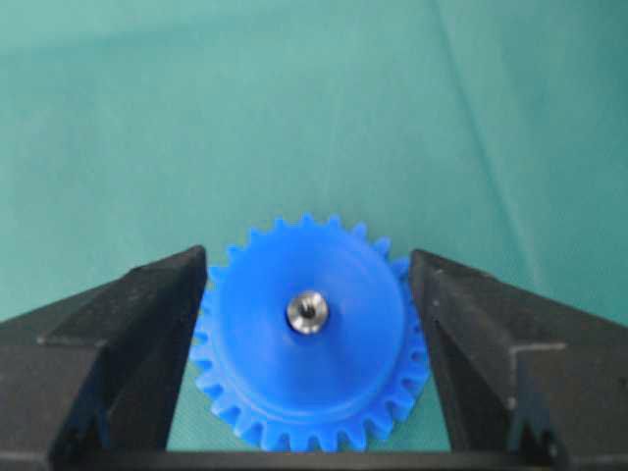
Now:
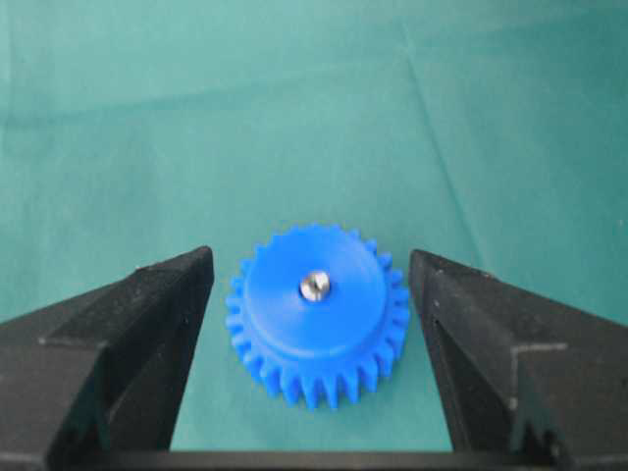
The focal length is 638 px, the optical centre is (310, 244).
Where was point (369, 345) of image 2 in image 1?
[380, 394]
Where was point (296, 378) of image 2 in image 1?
[283, 435]
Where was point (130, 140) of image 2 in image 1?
[67, 92]
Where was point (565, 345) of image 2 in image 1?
on the gripper
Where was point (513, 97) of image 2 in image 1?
[564, 38]
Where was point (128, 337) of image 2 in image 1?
on the gripper
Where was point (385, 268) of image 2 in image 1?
[401, 279]
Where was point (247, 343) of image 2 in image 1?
[217, 387]
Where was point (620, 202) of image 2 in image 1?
out of view
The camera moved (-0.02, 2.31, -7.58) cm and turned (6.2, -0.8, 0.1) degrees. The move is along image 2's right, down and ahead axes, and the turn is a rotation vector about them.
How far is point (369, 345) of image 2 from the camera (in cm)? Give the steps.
Same point in image 1: (380, 394)
Lens distortion: small
Without the rotation = (380, 394) rotated by (-6.2, 0.8, -0.1) degrees = (392, 469)
Shift in y = 469 - 345 = 124 px
Pixels from centre = 469 - 244 = 225 px
Depth = (focal length · move down - pixels from centre · move ahead) / shift = (638 · 2.31 - 225 · (-7.58)) / 124 = (1473.78 - (-1705.5)) / 124 = 3179.28 / 124 = 25.6 cm
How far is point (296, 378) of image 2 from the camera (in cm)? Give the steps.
Same point in image 1: (283, 435)
Lens distortion: small
Without the rotation = (283, 435) rotated by (-6.2, 0.8, -0.1) degrees = (291, 513)
Shift in y = 513 - 378 = 135 px
Pixels from centre = 513 - 244 = 269 px
Depth = (focal length · move down - pixels from centre · move ahead) / shift = (638 · 2.31 - 269 · (-7.58)) / 135 = (1473.78 - (-2039.02)) / 135 = 3512.8 / 135 = 26.0 cm
